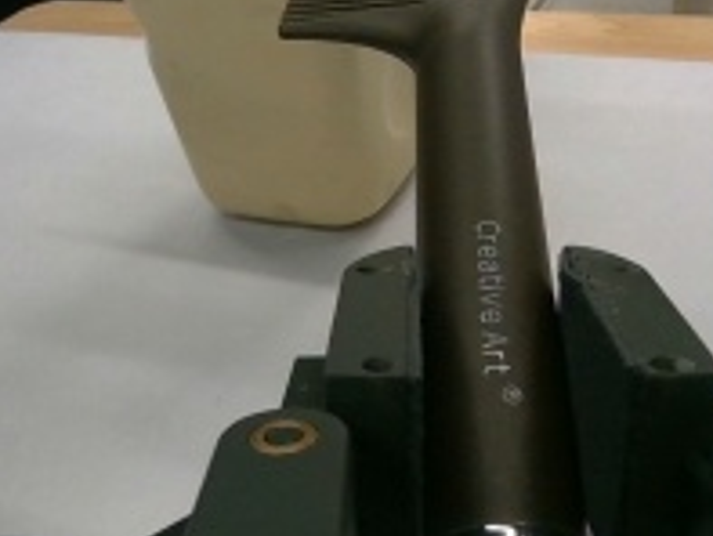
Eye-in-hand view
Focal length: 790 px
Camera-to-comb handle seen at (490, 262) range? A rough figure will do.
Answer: 91 millimetres
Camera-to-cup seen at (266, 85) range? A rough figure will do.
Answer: 271 millimetres
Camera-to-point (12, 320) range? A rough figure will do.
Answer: 305 millimetres
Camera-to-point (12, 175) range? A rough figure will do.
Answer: 401 millimetres
